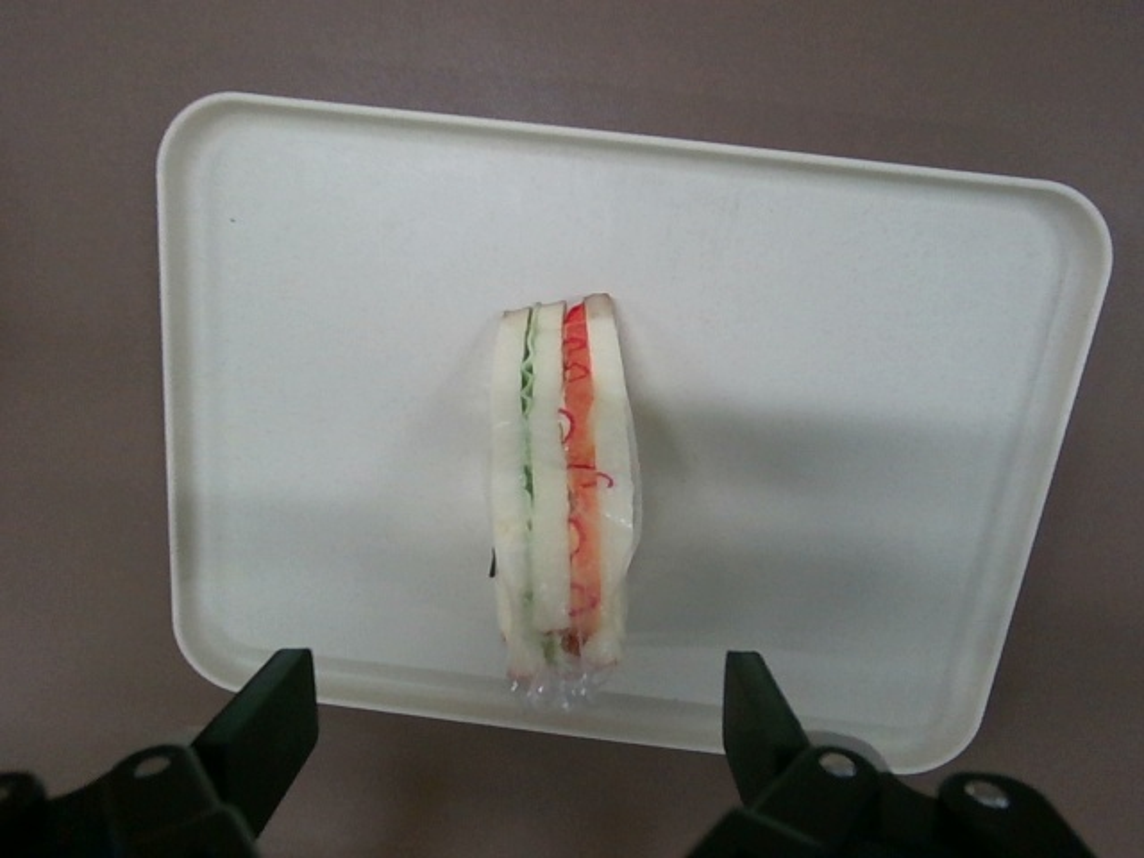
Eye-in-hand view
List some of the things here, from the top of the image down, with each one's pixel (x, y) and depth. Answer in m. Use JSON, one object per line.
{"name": "white plastic tray", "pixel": [853, 385], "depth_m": 0.290}
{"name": "wrapped sandwich", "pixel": [565, 497], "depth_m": 0.235}

